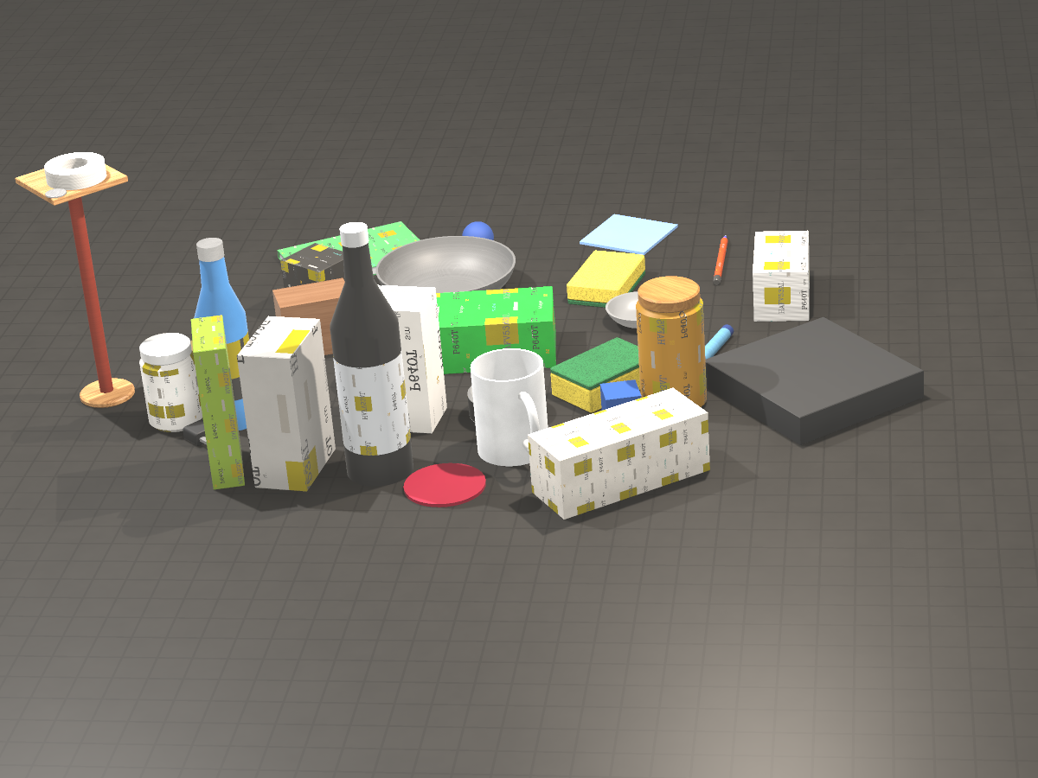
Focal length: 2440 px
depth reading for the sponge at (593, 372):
2.87m.
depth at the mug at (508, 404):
2.72m.
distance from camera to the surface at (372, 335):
2.65m.
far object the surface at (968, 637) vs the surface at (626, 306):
The surface at (626, 306).
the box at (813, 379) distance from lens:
2.81m.
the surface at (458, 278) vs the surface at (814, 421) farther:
The surface at (458, 278).
